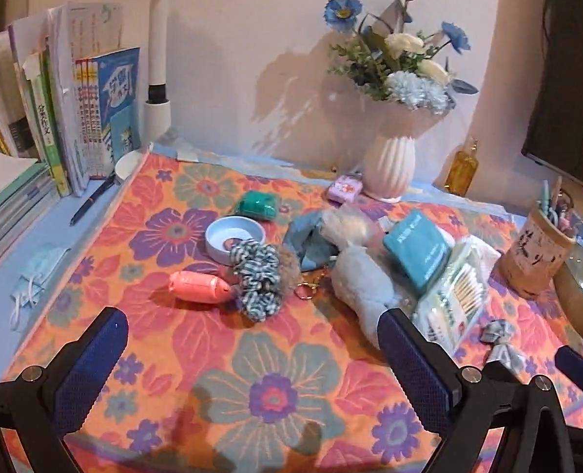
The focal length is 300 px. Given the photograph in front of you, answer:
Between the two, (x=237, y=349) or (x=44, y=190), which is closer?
(x=237, y=349)

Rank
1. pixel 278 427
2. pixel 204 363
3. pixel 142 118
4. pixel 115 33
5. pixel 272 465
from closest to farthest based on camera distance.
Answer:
pixel 272 465, pixel 278 427, pixel 204 363, pixel 115 33, pixel 142 118

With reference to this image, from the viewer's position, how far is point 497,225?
50.7 centimetres

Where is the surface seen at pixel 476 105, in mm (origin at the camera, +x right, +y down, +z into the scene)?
(398, -262, 497)

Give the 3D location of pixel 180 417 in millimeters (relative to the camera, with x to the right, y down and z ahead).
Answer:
(-78, 139, 185)

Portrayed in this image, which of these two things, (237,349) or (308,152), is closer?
(237,349)

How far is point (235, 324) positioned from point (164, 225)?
0.561 feet

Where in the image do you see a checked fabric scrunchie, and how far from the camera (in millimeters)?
(258,276), 248 millimeters

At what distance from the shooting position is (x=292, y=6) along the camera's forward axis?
0.394m

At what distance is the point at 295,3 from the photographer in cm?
39.0

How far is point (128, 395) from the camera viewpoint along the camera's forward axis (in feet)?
0.610

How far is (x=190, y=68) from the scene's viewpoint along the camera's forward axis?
0.453 metres

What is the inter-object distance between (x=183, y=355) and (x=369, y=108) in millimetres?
505

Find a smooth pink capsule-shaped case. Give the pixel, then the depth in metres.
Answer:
(199, 287), 0.245 metres

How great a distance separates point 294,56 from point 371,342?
0.456 meters

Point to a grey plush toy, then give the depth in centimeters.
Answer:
(366, 283), 27.1 centimeters

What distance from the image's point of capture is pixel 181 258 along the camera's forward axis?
1.034 feet

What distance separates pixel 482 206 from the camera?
0.561 metres

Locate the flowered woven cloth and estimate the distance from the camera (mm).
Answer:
[176,366], 218 mm

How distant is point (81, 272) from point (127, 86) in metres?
0.351

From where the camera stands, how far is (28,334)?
7.32 inches
